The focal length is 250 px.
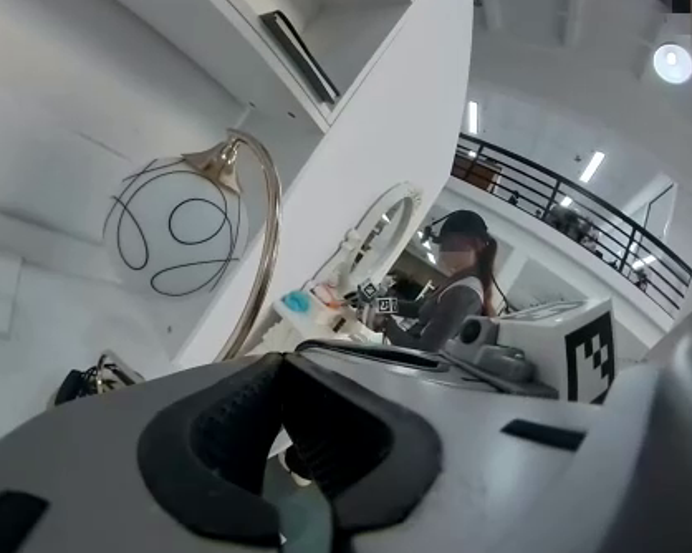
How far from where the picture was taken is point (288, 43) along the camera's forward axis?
0.678 ft

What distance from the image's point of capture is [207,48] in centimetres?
23.0

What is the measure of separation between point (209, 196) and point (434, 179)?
1.810 m

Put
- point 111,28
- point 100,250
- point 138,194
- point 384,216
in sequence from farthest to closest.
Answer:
point 384,216 → point 100,250 → point 111,28 → point 138,194

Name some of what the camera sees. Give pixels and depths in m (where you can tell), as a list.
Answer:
- lamp [169, 222]: 0.146 m
- black cord [88, 381]

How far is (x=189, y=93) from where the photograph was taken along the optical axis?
33.2 centimetres

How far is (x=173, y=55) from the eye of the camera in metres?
0.263

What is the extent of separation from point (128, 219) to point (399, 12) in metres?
0.546

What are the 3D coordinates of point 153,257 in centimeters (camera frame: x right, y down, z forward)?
(-14.1, -1.0, 15.0)

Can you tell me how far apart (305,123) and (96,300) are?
0.535 m

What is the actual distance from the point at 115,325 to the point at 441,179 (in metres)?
2.078

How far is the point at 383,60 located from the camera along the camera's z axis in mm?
348

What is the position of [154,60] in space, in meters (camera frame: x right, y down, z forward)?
(-0.313, -0.372, 0.246)

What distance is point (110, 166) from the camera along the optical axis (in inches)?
11.70

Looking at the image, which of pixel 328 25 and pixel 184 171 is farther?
pixel 328 25

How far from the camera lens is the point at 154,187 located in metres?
0.137

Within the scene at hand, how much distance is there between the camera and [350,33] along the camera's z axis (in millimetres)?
347
